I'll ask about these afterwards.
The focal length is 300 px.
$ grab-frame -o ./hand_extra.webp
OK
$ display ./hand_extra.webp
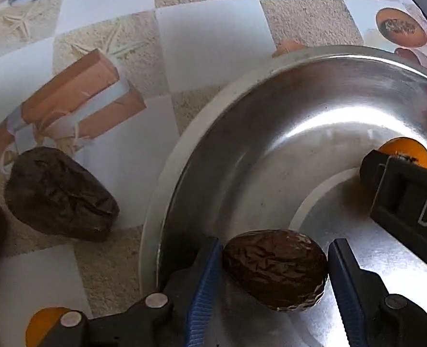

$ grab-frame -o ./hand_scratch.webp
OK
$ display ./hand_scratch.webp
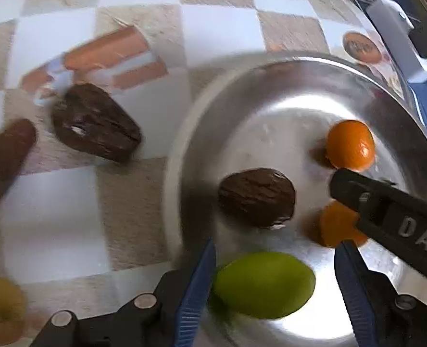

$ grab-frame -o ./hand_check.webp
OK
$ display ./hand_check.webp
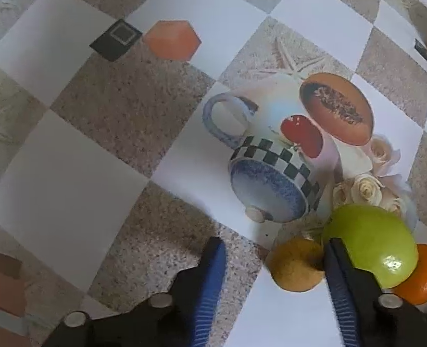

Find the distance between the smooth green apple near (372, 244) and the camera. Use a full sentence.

The smooth green apple near (372, 244) appears at a camera distance of 11.1 cm.

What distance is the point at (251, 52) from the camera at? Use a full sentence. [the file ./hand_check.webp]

From the look of it, the point at (251, 52) is 15.5 cm from the camera.

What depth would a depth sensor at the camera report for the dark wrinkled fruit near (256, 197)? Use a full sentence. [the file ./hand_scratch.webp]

The dark wrinkled fruit near (256, 197) lies at roughly 15.5 cm from the camera.

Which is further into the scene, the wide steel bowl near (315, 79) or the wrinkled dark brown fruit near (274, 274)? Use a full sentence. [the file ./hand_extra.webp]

Of the wide steel bowl near (315, 79) and the wrinkled dark brown fruit near (274, 274), the more remote from the camera is the wide steel bowl.

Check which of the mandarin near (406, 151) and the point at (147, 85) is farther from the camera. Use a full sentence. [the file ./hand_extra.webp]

When the mandarin near (406, 151) and the point at (147, 85) are compared by camera distance, the farther is the point at (147, 85).

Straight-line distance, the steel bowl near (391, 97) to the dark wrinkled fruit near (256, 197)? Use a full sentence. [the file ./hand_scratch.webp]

Measured in 3D, the distance from the steel bowl near (391, 97) to the dark wrinkled fruit near (256, 197) is 15.0 cm.

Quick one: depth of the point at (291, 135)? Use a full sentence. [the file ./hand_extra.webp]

From the lens, the point at (291, 135) is about 14.4 cm away.

